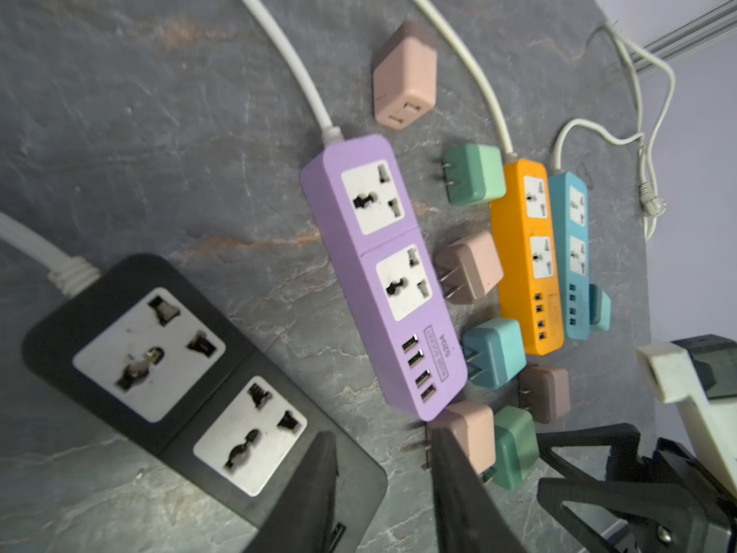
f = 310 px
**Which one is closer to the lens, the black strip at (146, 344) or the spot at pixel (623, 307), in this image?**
the black strip at (146, 344)

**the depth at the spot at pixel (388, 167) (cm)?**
18.3 cm

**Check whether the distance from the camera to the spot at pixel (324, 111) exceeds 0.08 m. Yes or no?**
yes

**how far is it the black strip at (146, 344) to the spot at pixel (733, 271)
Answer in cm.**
75.6 cm

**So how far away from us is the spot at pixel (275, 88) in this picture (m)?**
0.181 m

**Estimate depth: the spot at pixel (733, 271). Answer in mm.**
476 mm

